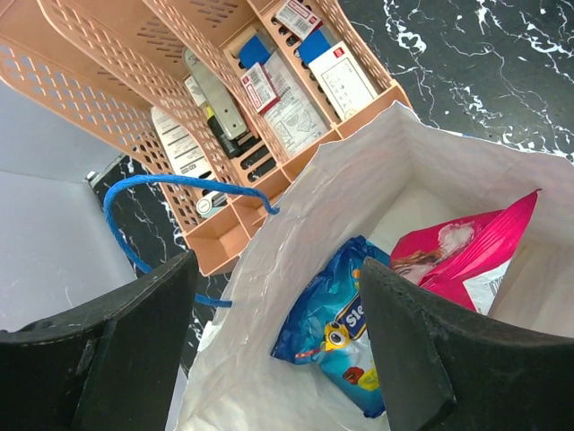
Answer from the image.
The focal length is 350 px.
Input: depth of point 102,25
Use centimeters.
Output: The camera is separated from point 102,25 by 42.3 centimeters.
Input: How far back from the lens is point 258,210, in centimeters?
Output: The distance from the camera to point 258,210 is 50.6 centimeters.
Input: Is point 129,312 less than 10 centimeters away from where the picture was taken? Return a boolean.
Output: true
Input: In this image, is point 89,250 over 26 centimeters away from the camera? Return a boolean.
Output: true
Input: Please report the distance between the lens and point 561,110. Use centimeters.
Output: Measured from the camera, point 561,110 is 40.7 centimeters away.
